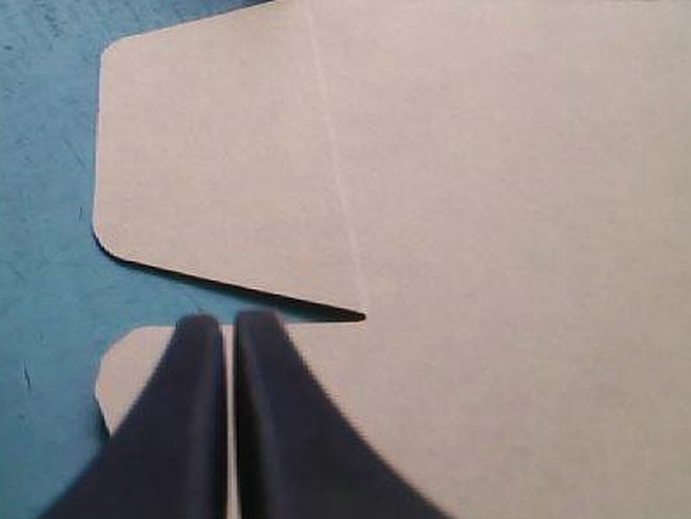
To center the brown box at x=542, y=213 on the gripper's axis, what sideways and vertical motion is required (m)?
Right by 0.129 m, then down by 0.075 m.
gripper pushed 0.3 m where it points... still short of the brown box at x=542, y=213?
No.
